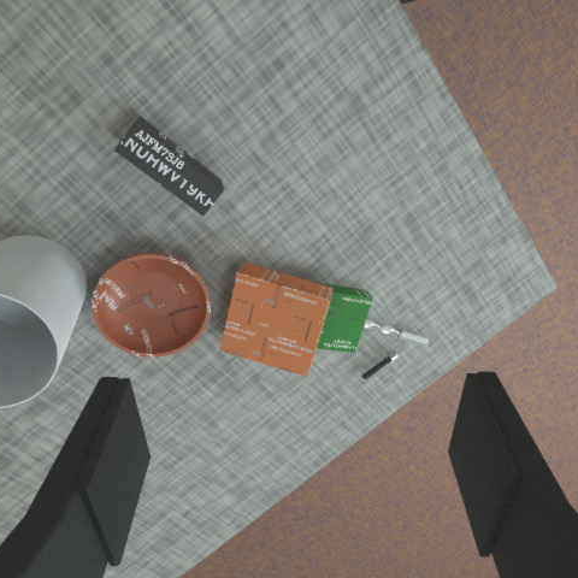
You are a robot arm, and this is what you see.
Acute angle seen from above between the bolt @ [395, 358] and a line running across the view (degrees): 36°
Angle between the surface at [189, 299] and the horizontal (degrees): 32°
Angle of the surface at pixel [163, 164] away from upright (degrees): 90°
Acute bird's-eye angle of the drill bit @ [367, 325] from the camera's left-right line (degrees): 23°
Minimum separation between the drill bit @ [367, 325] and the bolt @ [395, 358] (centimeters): 1.4 centimetres
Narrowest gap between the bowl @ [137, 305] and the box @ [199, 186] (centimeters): 4.4 centimetres
